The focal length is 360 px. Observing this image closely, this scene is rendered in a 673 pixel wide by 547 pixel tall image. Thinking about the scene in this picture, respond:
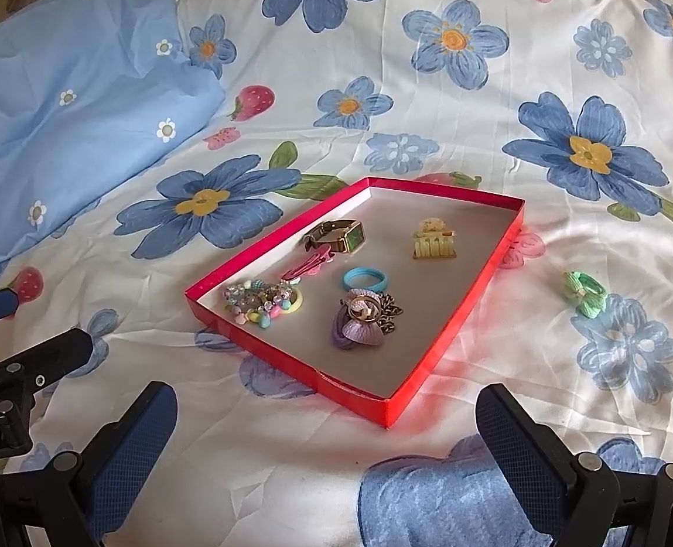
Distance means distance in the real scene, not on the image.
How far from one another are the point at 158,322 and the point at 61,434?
0.14m

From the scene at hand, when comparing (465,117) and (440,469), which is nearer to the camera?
(440,469)

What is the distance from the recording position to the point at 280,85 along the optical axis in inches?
26.74

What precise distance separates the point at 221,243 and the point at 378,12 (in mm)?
487

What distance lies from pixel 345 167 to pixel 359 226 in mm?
205

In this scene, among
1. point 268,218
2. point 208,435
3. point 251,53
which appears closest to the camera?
point 208,435

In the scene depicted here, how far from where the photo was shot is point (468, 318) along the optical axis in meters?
0.26

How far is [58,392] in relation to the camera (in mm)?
224

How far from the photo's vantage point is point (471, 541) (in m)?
0.12

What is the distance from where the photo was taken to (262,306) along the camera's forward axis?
0.959 ft

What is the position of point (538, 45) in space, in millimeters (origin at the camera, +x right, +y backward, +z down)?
(343, -449, -383)

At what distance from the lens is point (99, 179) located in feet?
1.85

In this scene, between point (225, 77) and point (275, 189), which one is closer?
point (275, 189)

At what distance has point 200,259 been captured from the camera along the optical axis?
0.39 m

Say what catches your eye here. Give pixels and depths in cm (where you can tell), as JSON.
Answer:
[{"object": "purple scrunchie", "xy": [364, 327], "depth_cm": 25.0}, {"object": "green scrunchie", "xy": [584, 293], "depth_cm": 24.0}, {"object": "watch", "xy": [338, 237]}, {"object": "blue ring", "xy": [364, 279]}, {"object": "beaded bracelet", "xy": [261, 302]}, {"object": "shallow red box", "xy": [406, 323], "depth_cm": 26.5}]

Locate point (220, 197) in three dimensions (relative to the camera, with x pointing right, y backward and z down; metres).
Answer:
(-0.170, -0.508, -0.113)

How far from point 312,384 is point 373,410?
4.7 centimetres

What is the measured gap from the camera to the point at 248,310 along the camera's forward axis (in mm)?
300
